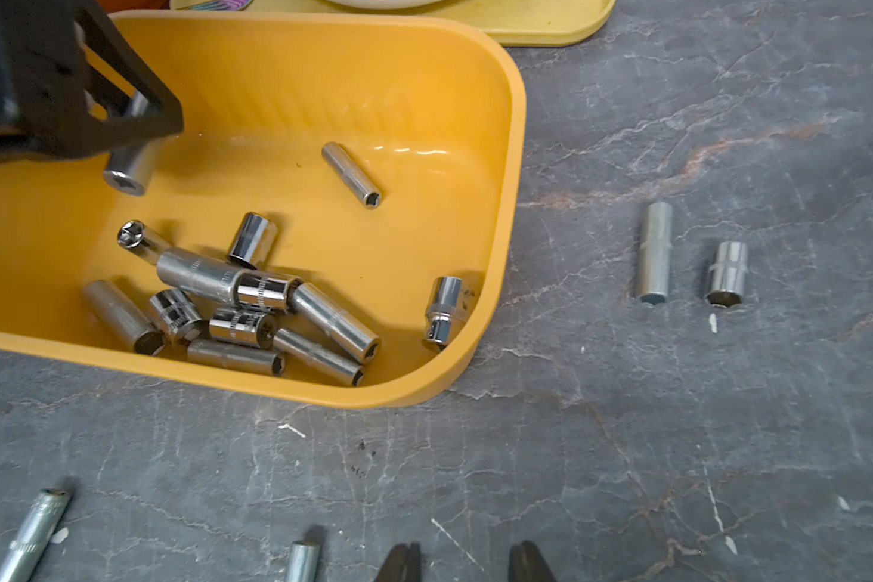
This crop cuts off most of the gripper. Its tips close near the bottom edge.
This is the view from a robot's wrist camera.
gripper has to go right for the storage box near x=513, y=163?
yes

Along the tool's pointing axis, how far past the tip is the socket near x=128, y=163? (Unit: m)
0.123 m more.

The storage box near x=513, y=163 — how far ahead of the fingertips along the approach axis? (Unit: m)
0.097 m along the approach axis.

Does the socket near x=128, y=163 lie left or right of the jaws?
My answer: left.

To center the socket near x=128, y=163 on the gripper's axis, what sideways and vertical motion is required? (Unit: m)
Go 0.147 m to the left and 0.073 m up.

